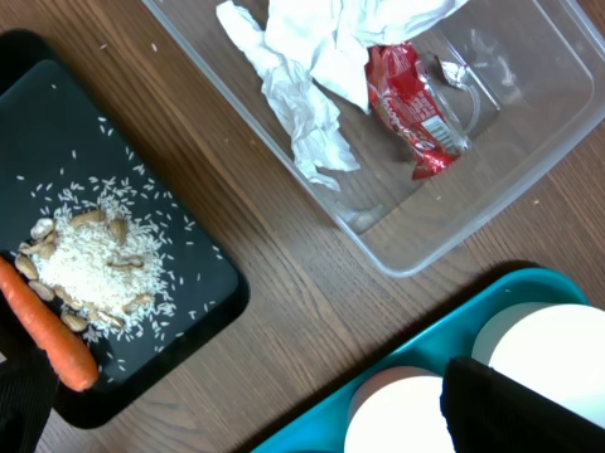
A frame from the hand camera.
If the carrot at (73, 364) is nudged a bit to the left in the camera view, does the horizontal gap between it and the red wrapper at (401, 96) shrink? no
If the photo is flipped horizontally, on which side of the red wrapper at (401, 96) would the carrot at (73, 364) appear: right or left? right
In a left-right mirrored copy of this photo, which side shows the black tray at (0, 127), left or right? right
